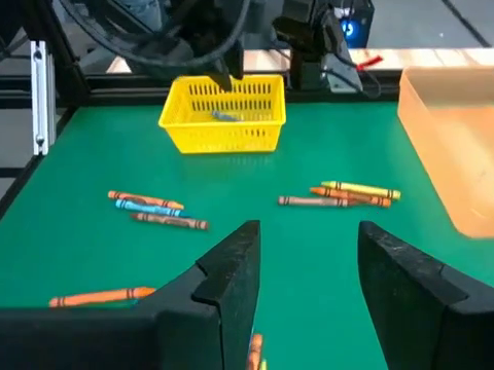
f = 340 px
From the viewpoint of this photo, the orange crayon near (383,201) is 386 millimetres away.
From the viewpoint of this photo, the blue crayon near (125,205) is 380 millimetres away.
Laterally, the orange crayon near (383,201) lies away from the gripper tips by 103 millimetres right.
Relative to the gripper, the blue crayon near (125,205) is on the left.
